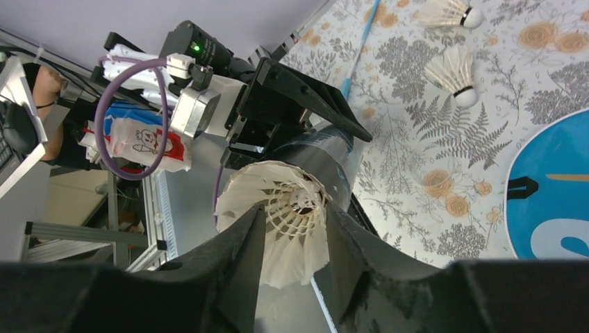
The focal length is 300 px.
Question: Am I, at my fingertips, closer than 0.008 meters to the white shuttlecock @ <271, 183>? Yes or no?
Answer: no

